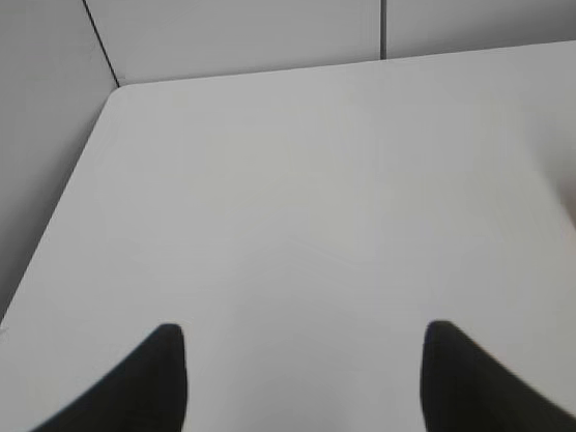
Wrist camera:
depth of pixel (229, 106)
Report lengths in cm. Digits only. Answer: 67.6
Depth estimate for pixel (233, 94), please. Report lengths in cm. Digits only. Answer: 69.6
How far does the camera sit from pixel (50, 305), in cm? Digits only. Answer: 46.7
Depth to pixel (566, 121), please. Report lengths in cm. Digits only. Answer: 56.8
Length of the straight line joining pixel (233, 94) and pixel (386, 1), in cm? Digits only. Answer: 24.2
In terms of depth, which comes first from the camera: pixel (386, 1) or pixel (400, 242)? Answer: pixel (400, 242)
